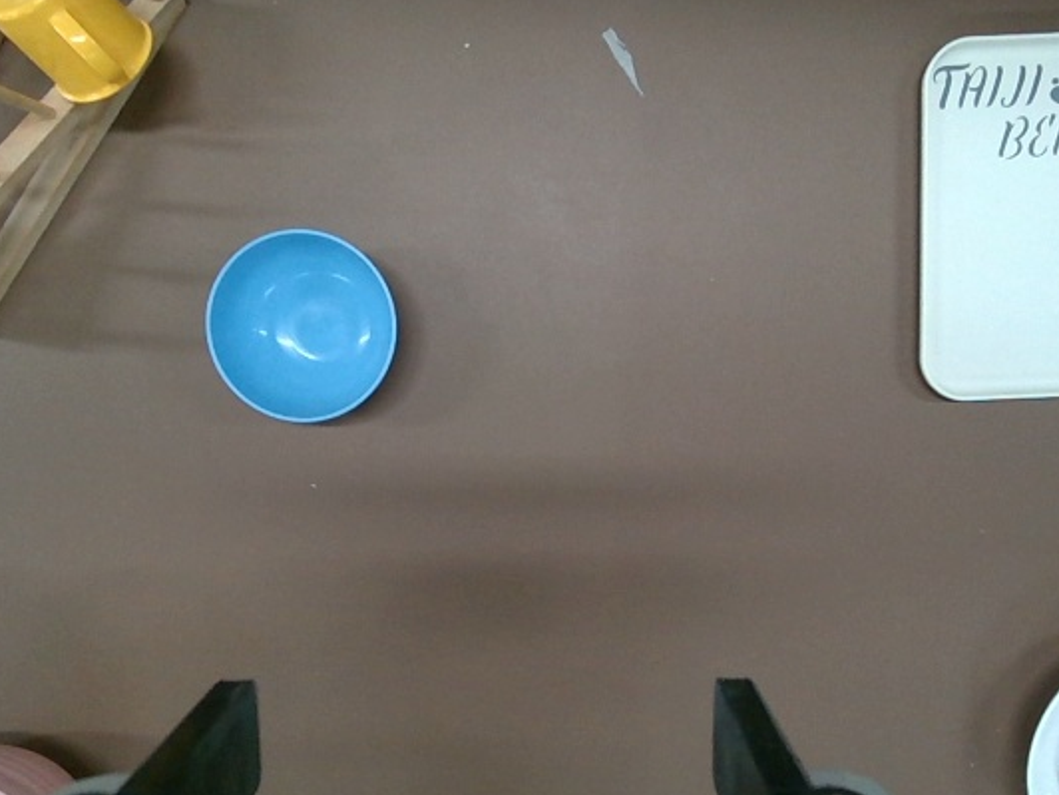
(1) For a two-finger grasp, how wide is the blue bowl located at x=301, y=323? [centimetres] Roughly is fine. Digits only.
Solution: 14
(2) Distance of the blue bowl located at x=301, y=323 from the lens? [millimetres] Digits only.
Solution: 579
